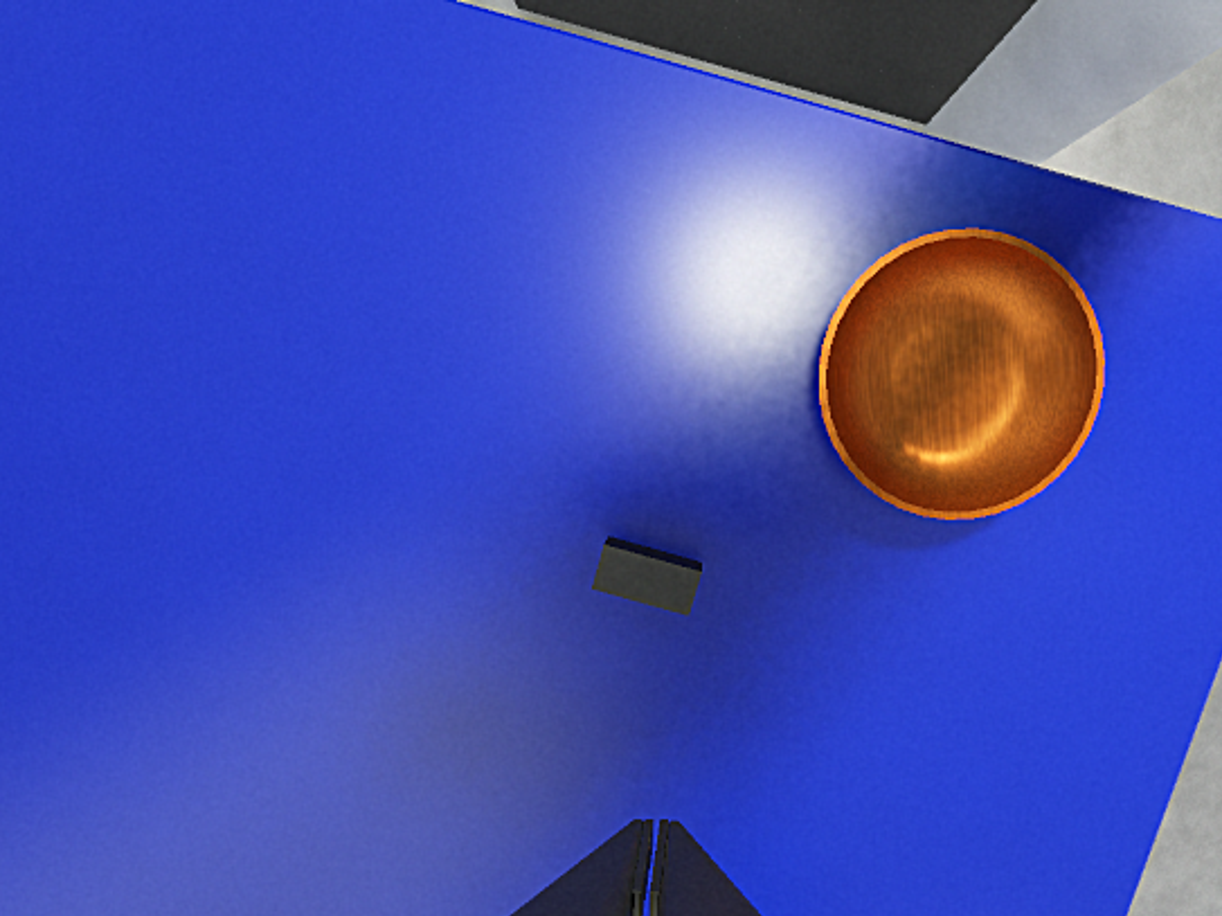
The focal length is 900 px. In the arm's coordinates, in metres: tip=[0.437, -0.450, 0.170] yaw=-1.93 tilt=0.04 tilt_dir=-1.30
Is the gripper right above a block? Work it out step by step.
Block: pixel (647, 575)
Going straight down, the gripper lands at: (677, 581)
Gap right in the picture: about -0.012 m
Gap up in the picture: about 0.002 m
Picture right, in the arm's axes = (cos(yaw), sin(yaw)) = (cos(-1.93), sin(-1.93)) = (-0.352, -0.936)
Picture up, in the arm's axes = (-sin(yaw), cos(yaw)) = (0.936, -0.352)
Move = gap right * picture right + gap up * picture up = -0.012 * (-0.352, -0.936) + 0.002 * (0.936, -0.352) = (0.006, 0.011) m
Target = tip + move = (0.437, -0.450) + (0.006, 0.011) = (0.443, -0.439) m
Distance to move = sqrt(0.006^2 + 0.011^2) = 0.013 m
Lined up (within 0.02 m)? 0.013 < 0.02, so yes
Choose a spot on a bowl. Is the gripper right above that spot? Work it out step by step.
Bowl: pixel (962, 374)
Going straight down, the gripper lands at: (677, 581)
Gap right in the picture: about 0.118 m
Gap up in the picture: about 0.087 m
Picture right, in the arm's axes = (cos(yaw), sin(yaw)) = (cos(-1.93), sin(-1.93)) = (-0.352, -0.936)
Picture up, in the arm's axes = (-sin(yaw), cos(yaw)) = (0.936, -0.352)
Move = gap right * picture right + gap up * picture up = 0.118 * (-0.352, -0.936) + 0.087 * (0.936, -0.352) = (0.040, -0.141) m
Target = tip + move = (0.437, -0.450) + (0.040, -0.141) = (0.477, -0.591) m
Distance to move = sqrt(0.040^2 + (-0.141)^2) = 0.147 m
Lined up (within 0.02 m)? 0.147 >= 0.02, so no
